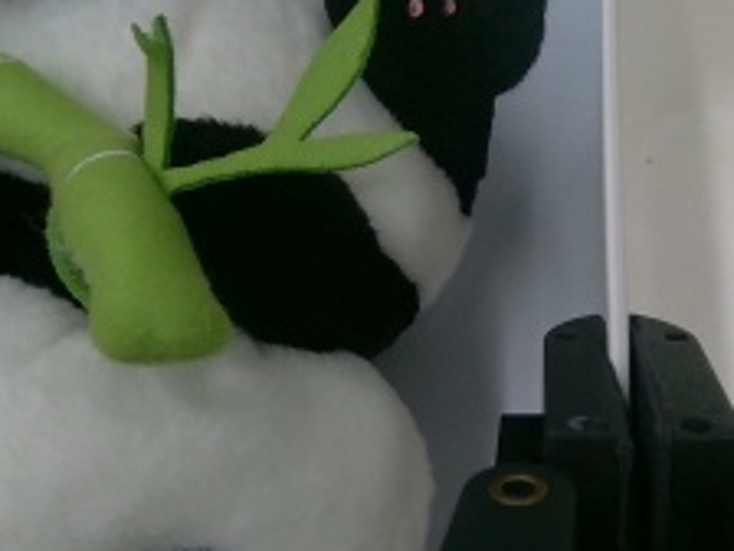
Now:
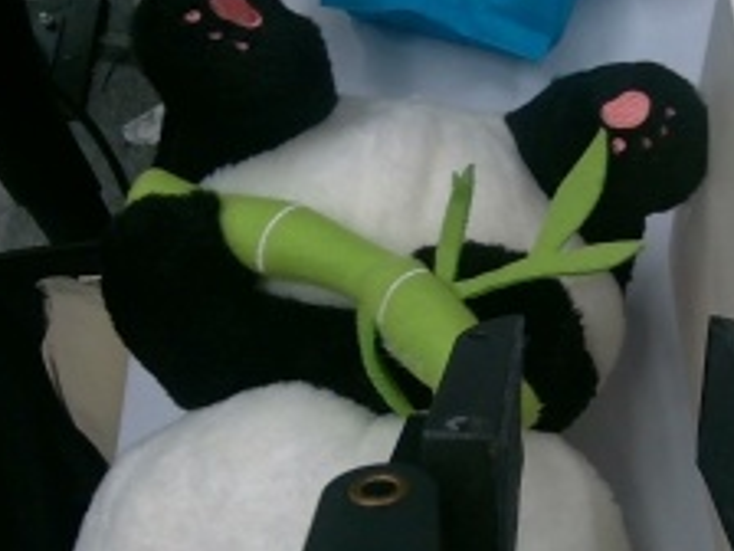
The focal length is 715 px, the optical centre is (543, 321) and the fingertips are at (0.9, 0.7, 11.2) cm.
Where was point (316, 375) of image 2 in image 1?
[32, 270]
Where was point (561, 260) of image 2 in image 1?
[302, 150]
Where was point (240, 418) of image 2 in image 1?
out of view
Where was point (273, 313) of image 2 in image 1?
out of view
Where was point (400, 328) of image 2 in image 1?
[66, 221]
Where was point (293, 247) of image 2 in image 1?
out of view
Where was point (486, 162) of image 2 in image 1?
[271, 21]
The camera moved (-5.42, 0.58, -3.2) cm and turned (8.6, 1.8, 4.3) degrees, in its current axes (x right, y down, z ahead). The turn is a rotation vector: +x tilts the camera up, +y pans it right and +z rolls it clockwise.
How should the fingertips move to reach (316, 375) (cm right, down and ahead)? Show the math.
Match in image 1: (32, 270)
Lens distortion: small
Corrected for the turn = (32, 270) rotated by (-8.6, -1.8, -4.3) degrees = (-4, 418)
Parallax in x = -4 − 316 = -320 px
Pixels from centre = -4 − 543 = -547 px
Depth = (focal length × move right − pixels from centre × move ahead) / parallax = (715 × (-5.42) − (-547) × (-3.2)) / (-320) = (-3875.3 − 1750.4) / (-320) = -5625.7 / (-320) = 17.6 cm
Right of the camera = (x − centre x) × depth / focal length = (316 − 543) × 17.6 / 715 = -5.6 cm
Down from the camera = (y − centre y) × depth / focal length = (375 − 321) × 17.6 / 715 = 1.3 cm
From the fingertips = (right, down, depth) − fingertips = (-5.6, 1.3, 17.6) − (0.9, 0.7, 11.2) = (-6.5, 0.6, 6.4) cm
Between the fingers? no
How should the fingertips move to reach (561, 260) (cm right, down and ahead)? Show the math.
Match in image 1: (302, 150)
Lens distortion: small
Corrected for the turn = (302, 150) rotated by (-8.6, -1.8, -4.3) degrees = (274, 278)
Parallax in x = 274 − 561 = -287 px
Pixels from centre = 274 − 543 = -269 px
Depth = (focal length × move right − pixels from centre × move ahead) / parallax = (715 × (-5.42) − (-269) × (-3.2)) / (-287) = (-3875.3 − 860.8) / (-287) = -4736.1 / (-287) = 16.5 cm
Right of the camera = (x − centre x) × depth / focal length = (561 − 543) × 16.5 / 715 = 0.4 cm
Down from the camera = (y − centre y) × depth / focal length = (260 − 321) × 16.5 / 715 = -1.4 cm
From the fingertips = (right, down, depth) − fingertips = (0.4, -1.4, 16.5) − (0.9, 0.7, 11.2) = (-0.5, -2.1, 5.3) cm
Between the fingers? no
